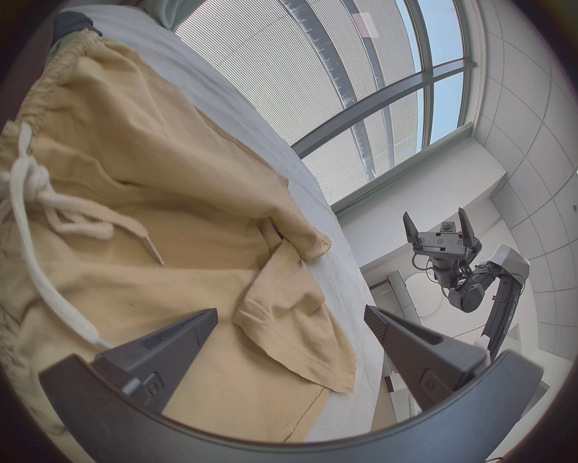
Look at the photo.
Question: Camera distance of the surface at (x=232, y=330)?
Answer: Close to 10.3 centimetres.

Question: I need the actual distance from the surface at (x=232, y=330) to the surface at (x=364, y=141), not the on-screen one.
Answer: It comes to 178.1 centimetres.

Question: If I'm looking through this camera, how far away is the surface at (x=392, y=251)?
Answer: 173.0 centimetres from the camera.

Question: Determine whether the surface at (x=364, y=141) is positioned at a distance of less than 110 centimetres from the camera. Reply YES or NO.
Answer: NO

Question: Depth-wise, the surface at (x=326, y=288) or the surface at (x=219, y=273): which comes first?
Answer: The surface at (x=219, y=273), I think.

